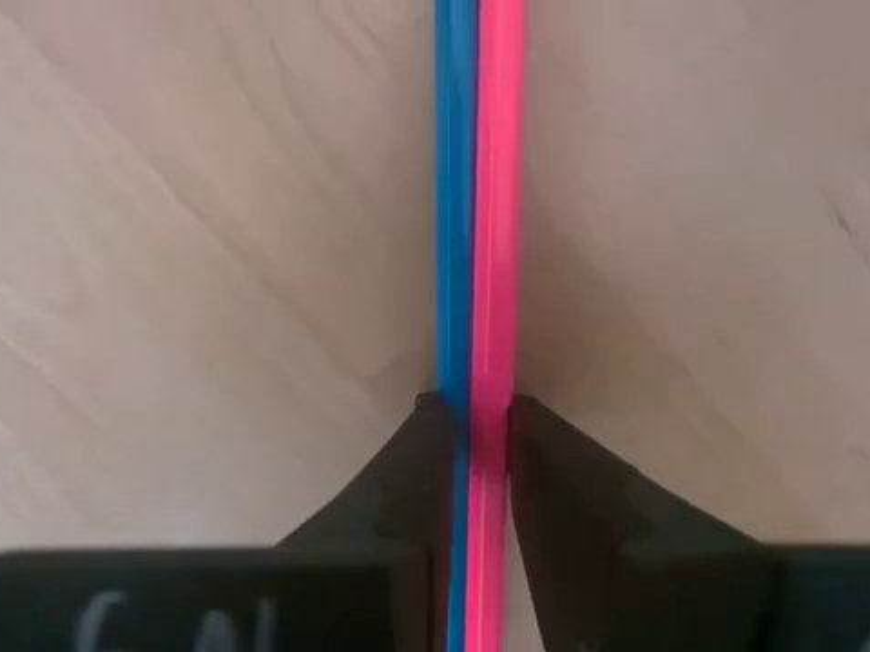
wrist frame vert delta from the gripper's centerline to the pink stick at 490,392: Up by 13 mm
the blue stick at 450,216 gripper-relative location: Left by 8 mm; up by 40 mm; back by 6 mm
